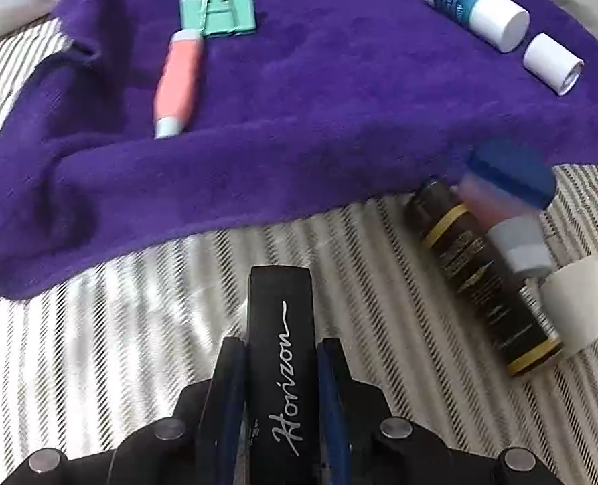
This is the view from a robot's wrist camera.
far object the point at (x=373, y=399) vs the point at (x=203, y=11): The point at (x=203, y=11).
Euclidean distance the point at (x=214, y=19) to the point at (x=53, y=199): 15 centimeters.
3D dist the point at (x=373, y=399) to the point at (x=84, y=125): 14 centimeters.
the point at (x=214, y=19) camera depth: 21 centimeters.
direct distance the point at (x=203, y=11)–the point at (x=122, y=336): 18 centimeters.
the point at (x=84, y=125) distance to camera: 14 centimeters.
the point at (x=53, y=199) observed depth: 12 centimeters.
